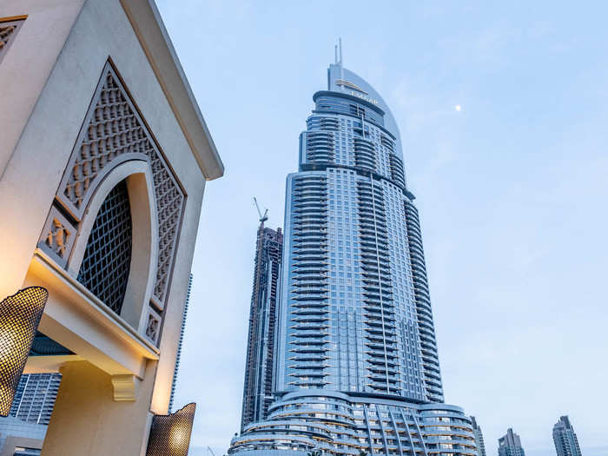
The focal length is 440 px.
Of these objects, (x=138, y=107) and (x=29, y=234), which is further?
(x=138, y=107)

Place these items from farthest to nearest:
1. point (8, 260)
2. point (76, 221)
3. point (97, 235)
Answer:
point (97, 235) > point (76, 221) > point (8, 260)

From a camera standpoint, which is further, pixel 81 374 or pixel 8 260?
pixel 81 374

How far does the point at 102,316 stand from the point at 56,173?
74.3 inches

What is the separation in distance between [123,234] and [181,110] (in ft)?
8.07

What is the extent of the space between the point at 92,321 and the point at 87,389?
1948 mm

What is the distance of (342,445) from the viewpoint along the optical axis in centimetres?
6756

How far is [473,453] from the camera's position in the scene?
241ft

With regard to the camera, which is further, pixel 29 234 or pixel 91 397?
pixel 91 397

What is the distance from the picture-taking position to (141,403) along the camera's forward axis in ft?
21.1

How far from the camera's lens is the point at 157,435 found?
6.22m

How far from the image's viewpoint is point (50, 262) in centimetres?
447

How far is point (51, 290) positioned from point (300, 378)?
253ft

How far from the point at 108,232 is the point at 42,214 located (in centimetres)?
215

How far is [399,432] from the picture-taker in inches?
2896

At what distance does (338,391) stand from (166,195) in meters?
74.1

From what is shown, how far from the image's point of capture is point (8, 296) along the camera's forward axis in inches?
145

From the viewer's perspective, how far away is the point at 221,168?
9.35 meters

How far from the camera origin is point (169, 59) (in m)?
7.07

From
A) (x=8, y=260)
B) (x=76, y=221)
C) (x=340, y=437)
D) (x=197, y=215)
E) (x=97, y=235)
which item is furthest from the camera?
(x=340, y=437)

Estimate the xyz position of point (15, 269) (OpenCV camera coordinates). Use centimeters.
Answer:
(-259, 37, 399)

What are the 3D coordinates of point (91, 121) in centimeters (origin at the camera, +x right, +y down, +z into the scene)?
(-261, -132, 546)

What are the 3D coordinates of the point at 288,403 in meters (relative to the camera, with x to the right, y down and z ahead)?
(-2.39, 27.62, 69.88)
